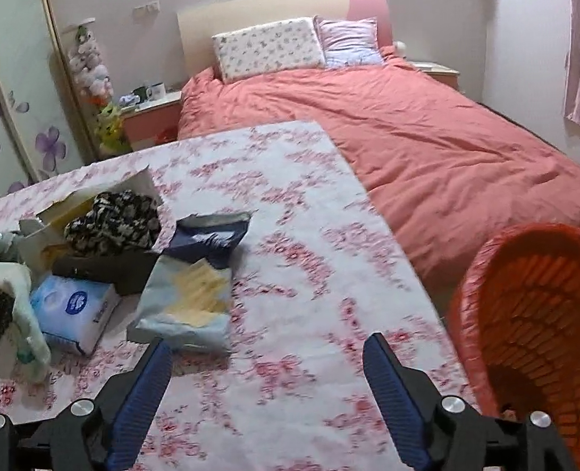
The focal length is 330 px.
Kindly provide the distance between pixel (455, 213) and pixel (438, 405). Answer in cm. Tell me briefly.
Approximately 68.3 cm.
Which of pixel (137, 267) or pixel (455, 213) is the shorter distance from the camera? Tell me briefly.
Pixel (137, 267).
I'd like to know which is nearer the camera: pixel (277, 16) or pixel (494, 43). Answer in a sentence.
Pixel (277, 16) is nearer.
Camera-wise, pixel (137, 419) or pixel (311, 70), which is closer? Tell me briefly.
Looks like pixel (137, 419).
Give the depth of pixel (438, 405) relative to the camera. Answer in cm. Answer in a sentence.
That's 7.0 cm.
In the actual world, pixel (277, 16) is how far from pixel (137, 419)? Answer in cm. Answer in a sentence.
I get 230.7 cm.
